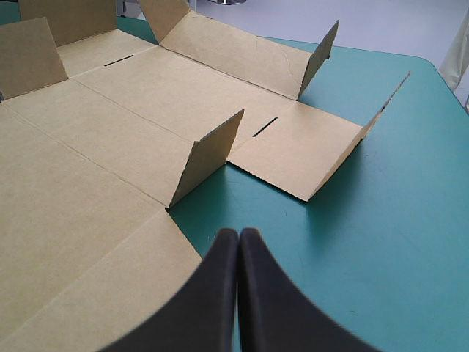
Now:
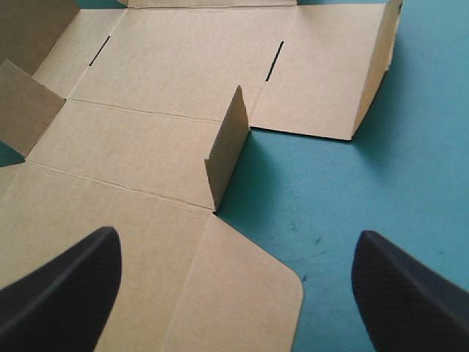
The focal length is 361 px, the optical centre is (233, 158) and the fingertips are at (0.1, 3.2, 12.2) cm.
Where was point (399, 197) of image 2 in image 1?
[331, 257]
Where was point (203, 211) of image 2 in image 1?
[156, 204]
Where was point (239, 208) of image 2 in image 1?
[191, 215]
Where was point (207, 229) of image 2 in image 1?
[152, 219]
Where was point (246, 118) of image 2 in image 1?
[228, 150]
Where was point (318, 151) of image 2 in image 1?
[276, 200]
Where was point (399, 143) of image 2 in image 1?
[344, 219]
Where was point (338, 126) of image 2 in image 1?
[300, 189]
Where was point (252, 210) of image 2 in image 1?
[201, 220]
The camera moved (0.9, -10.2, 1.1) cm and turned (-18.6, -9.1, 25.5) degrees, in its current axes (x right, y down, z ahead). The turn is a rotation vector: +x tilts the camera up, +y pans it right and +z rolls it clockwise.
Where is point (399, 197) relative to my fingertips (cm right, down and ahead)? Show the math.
Match in image 1: (331, 257)
Lens distortion: small
Corrected for the turn = (331, 257) rotated by (18.6, 9.1, -25.5) degrees = (402, 76)
Disparity in y = 76 − 197 = -121 px
Pixels from centre = 76 − 158 = -82 px
Depth = (focal length × move down − pixels from centre × move ahead) ÷ disparity = (361 × (-10.2) − (-82) × 1.1) ÷ (-121) = (-3682.2 − (-90.2)) ÷ (-121) = -3592 ÷ (-121) = 29.7 cm
Right of the camera ≈ 13.5 cm
Down from the camera ≈ 3.2 cm
From the fingertips = (right, down, depth) − fingertips = (13.5, 3.2, 29.7) − (0.1, 3.2, 12.2) = (13.4, 0.0, 17.5) cm
Between the fingers? no
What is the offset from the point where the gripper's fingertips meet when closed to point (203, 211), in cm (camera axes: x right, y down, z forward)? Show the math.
Match in image 1: (156, 204)
Lens distortion: small
Corrected for the turn = (156, 204) rotated by (18.6, 9.1, -25.5) degrees = (214, 105)
Disparity in y = 105 − 211 = -106 px
Pixels from centre = 105 − 158 = -53 px
Depth = (focal length × move down − pixels from centre × move ahead) ÷ disparity = (361 × (-10.2) − (-53) × 1.1) ÷ (-106) = (-3682.2 − (-58.3)) ÷ (-106) = -3623.9 ÷ (-106) = 34.2 cm
Right of the camera = (x − centre x) × depth ÷ focal length = (203 − 233) × 34.2 ÷ 361 = -2.8 cm
Down from the camera = (y − centre y) × depth ÷ focal length = (211 − 158) × 34.2 ÷ 361 = 5.0 cm
From the fingertips = (right, down, depth) − fingertips = (-2.8, 5.0, 34.2) − (0.1, 3.2, 12.2) = (-2.9, 1.8, 22.0) cm
Between the fingers? no
